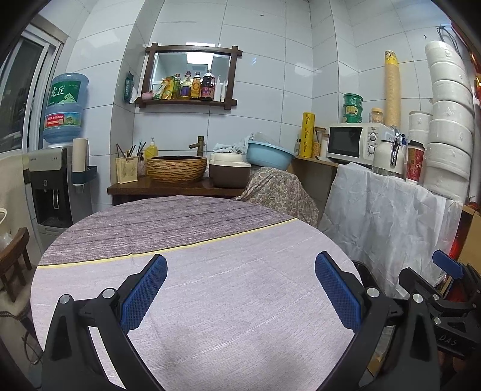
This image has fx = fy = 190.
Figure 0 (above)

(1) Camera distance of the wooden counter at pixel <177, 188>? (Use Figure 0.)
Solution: about 36.6 inches
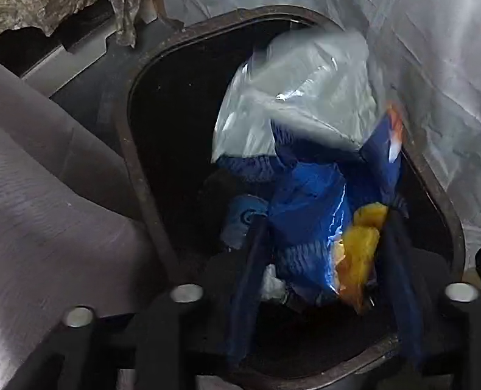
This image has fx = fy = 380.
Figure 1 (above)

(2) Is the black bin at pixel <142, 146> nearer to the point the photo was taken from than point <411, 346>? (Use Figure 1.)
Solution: no
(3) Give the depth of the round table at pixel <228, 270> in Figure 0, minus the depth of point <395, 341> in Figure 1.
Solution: 4.5 inches
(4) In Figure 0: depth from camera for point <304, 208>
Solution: about 45.8 inches
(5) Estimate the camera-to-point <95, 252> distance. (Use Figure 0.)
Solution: about 11.8 inches
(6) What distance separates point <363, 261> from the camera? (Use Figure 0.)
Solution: about 26.7 inches
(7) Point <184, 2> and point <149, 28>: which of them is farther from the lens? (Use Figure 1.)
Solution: point <149, 28>
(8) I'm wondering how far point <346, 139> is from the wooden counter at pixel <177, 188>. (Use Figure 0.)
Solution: about 40.8 inches
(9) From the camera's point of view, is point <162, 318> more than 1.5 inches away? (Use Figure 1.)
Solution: yes
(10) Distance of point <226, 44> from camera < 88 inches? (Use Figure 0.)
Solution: yes
